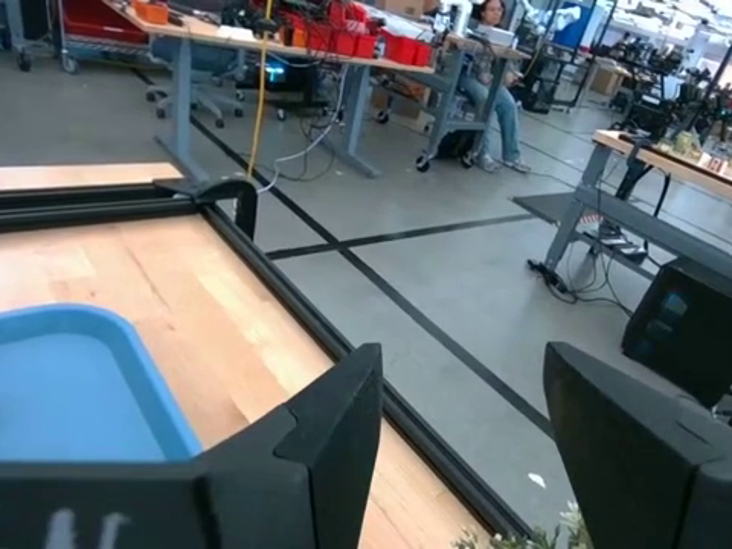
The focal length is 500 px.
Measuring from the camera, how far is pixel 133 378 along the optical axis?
439 millimetres

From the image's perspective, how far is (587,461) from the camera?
0.265 feet

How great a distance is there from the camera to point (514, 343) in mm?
2015

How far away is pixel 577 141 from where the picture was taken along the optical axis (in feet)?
16.722

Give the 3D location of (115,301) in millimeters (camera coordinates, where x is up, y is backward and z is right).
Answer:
(-28, -532, -256)

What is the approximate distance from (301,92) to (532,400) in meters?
3.176

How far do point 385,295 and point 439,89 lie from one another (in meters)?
1.857

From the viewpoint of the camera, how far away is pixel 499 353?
76.47 inches

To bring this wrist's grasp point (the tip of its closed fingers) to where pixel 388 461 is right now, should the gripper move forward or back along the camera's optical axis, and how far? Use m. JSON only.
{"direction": "forward", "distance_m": 0.316}

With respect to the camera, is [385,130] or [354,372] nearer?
[354,372]

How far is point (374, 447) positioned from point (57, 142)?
3099 millimetres

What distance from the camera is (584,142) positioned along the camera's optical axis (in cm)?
508.4

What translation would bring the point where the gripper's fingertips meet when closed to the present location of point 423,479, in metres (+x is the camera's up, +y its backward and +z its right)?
(-0.155, -0.307, 0.028)

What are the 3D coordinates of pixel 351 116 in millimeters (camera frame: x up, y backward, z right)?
(1054, -3321, -87)

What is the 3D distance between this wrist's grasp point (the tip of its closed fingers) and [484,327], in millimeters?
2043

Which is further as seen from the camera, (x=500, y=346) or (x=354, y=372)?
(x=500, y=346)

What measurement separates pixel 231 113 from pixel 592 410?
3.889 m

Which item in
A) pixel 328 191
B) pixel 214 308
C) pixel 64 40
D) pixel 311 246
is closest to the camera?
pixel 214 308

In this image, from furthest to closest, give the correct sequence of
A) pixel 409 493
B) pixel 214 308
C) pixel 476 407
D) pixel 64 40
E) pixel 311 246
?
pixel 64 40
pixel 311 246
pixel 476 407
pixel 214 308
pixel 409 493

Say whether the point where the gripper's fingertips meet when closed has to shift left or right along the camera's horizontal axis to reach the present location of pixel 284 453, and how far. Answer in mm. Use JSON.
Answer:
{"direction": "left", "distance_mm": 31}

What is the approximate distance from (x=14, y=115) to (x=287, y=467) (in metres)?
3.473

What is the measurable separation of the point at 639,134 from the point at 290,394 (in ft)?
7.737

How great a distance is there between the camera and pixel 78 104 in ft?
10.434

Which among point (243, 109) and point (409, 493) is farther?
point (243, 109)

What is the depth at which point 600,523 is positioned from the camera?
77 millimetres

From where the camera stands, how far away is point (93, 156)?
262.9cm

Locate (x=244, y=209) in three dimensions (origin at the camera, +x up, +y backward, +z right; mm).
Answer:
(96, -754, -177)
